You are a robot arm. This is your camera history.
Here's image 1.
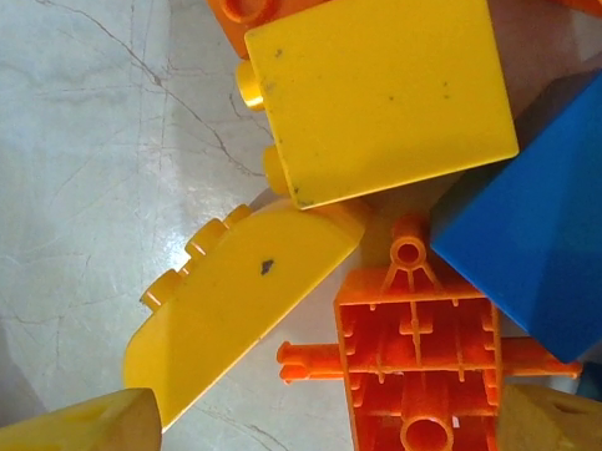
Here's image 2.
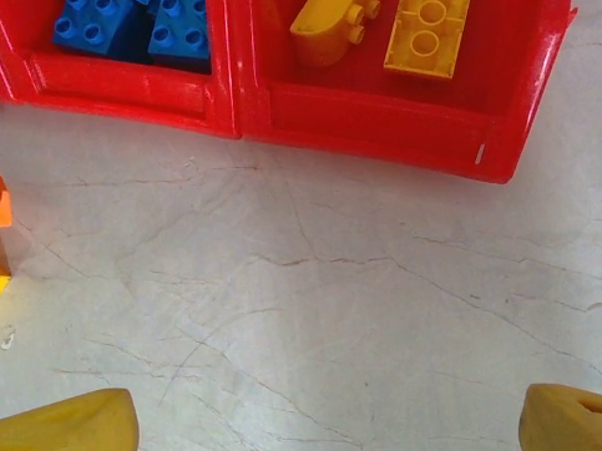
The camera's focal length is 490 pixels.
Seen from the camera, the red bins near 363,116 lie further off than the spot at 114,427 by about 11.8 cm.
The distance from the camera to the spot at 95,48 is 23.7 cm.
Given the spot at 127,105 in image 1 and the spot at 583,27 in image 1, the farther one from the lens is the spot at 127,105 in image 1.
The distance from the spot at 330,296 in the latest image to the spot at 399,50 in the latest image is 12.0 cm.
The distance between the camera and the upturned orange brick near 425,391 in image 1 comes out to 10.0 cm.
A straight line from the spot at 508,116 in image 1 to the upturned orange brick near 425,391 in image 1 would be 5.8 cm long.
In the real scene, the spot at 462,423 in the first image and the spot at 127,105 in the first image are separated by 10.9 cm, point to point.
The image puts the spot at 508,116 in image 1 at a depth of 7.5 cm.
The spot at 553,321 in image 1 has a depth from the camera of 8.0 cm.
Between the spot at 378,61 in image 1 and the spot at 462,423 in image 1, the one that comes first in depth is the spot at 378,61 in image 1.
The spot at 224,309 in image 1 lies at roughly 9.5 cm from the camera.
